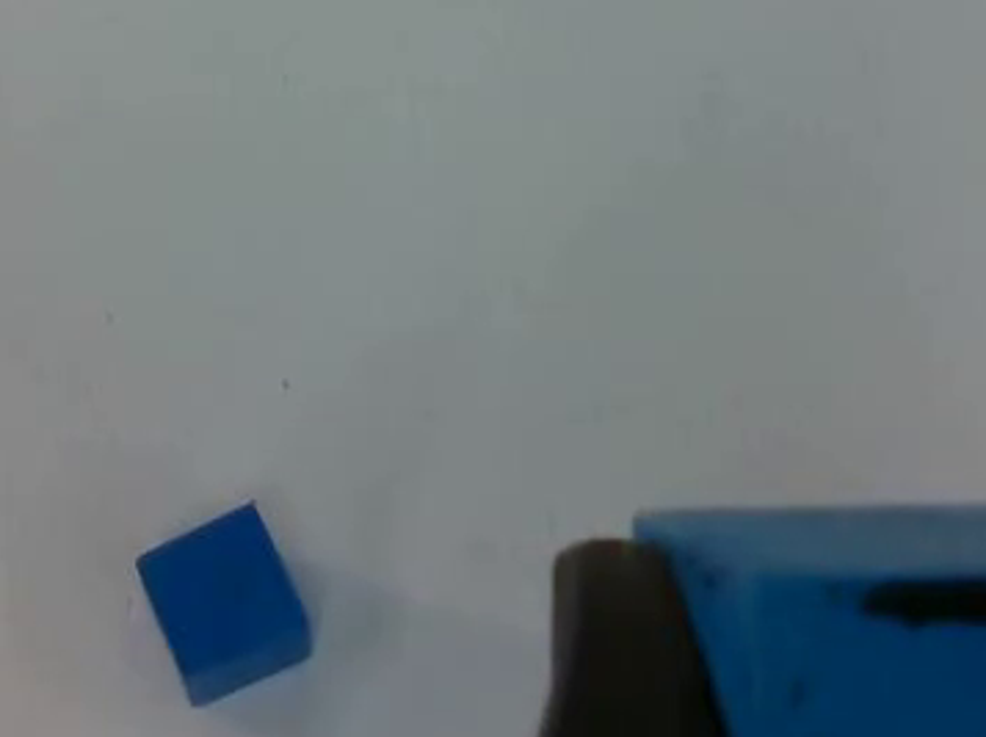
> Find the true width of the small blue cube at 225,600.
3.0 cm
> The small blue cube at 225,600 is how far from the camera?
36.2 cm
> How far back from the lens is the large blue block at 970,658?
8.3 cm
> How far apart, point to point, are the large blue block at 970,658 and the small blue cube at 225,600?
29.2 cm
